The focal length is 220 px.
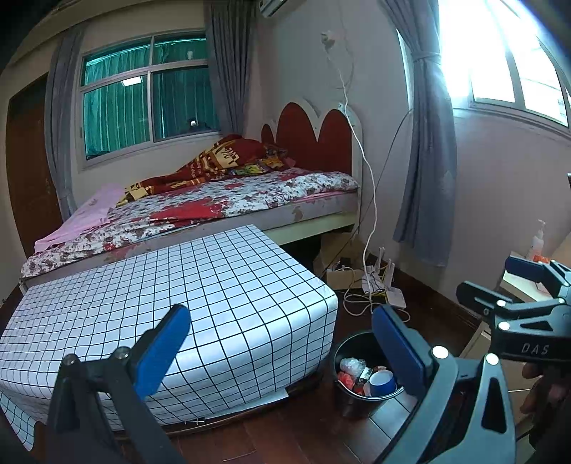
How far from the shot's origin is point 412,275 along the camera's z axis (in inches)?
40.70

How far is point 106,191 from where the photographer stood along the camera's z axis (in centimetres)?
147.7

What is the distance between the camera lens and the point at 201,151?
205.7cm

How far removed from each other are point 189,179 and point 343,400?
174.0cm

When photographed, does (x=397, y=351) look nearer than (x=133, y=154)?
Yes

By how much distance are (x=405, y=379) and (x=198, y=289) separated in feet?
1.695

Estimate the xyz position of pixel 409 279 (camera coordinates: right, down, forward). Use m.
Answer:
(0.723, 0.200, 1.047)

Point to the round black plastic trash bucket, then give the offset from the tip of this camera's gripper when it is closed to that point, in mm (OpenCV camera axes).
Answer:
(348, 398), offset (174, 353, 295)

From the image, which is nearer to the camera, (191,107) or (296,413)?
(296,413)

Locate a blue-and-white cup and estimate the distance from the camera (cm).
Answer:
(382, 383), 44.9 cm

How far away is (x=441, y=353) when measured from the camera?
0.205ft

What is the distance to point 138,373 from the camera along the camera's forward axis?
0.061 meters

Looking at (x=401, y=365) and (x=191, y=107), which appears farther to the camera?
(x=191, y=107)

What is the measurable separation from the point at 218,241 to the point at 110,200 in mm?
1302

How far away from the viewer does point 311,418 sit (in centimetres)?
52.8

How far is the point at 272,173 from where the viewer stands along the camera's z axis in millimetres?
1610

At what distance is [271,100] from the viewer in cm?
187.6

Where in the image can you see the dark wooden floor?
[286,439]

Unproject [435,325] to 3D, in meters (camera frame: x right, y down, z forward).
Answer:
(0.754, 0.393, 0.797)

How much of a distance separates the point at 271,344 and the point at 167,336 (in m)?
0.340

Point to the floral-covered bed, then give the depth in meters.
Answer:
(228,200), 0.942 meters
